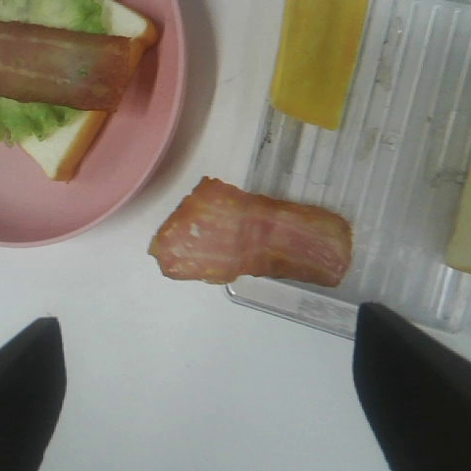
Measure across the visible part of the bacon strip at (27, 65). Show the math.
Real size ≈ 4.3 cm
Endpoints: (22, 101), (33, 24)
Size in pixels = √((33 - 22)² + (101 - 24)²) = 78 px
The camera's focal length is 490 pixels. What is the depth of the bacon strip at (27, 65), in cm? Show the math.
Distance = focal length × real size / size in pixels = 490 × 4.3 / 78 = 27.0 cm
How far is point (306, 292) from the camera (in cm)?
28.0
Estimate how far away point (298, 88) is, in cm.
24.5
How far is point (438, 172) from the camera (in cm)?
26.5
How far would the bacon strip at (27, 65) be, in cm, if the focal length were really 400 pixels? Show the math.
Distance = focal length × real size / size in pixels = 400 × 4.3 / 78 = 22.1 cm
